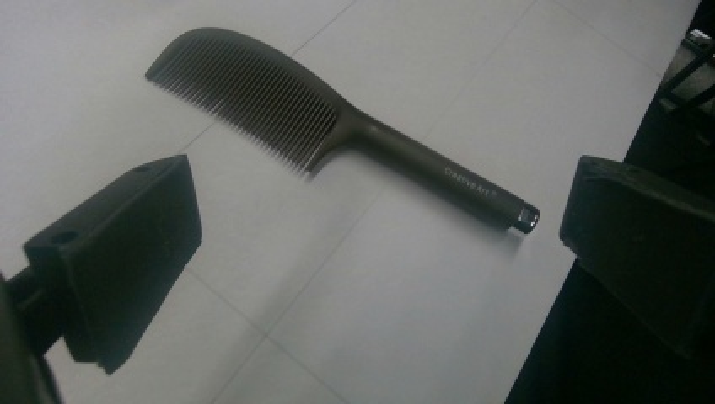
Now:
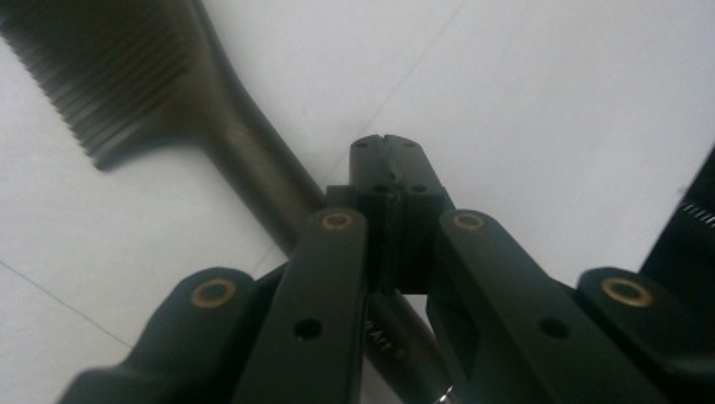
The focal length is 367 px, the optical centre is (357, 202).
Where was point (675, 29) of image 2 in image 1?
[567, 139]
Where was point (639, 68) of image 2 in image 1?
[548, 161]
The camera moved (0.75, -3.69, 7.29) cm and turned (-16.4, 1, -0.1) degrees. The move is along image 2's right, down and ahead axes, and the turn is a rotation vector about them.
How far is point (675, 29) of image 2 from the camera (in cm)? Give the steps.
In image 1: (567, 139)
Lens distortion: small
Corrected for the turn = (567, 139) rotated by (16.4, -1, 0.1) degrees = (579, 24)
Parallax in x = 579 - 675 = -96 px
Pixels from centre = 579 - 357 = 222 px
Depth = (focal length · move right - pixels from centre · move ahead) / parallax = (367 · 0.75 - 222 · 7.29) / (-96) = (275.25 - 1618.38) / (-96) = -1343.13 / (-96) = 14.0 cm
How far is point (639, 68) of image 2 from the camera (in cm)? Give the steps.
In image 1: (548, 161)
Lens distortion: small
Corrected for the turn = (548, 161) rotated by (16.4, -1, 0.1) degrees = (554, 49)
Parallax in x = 554 - 639 = -85 px
Pixels from centre = 554 - 357 = 197 px
Depth = (focal length · move right - pixels from centre · move ahead) / parallax = (367 · 0.75 - 197 · 7.29) / (-85) = (275.25 - 1436.13) / (-85) = -1160.88 / (-85) = 13.7 cm
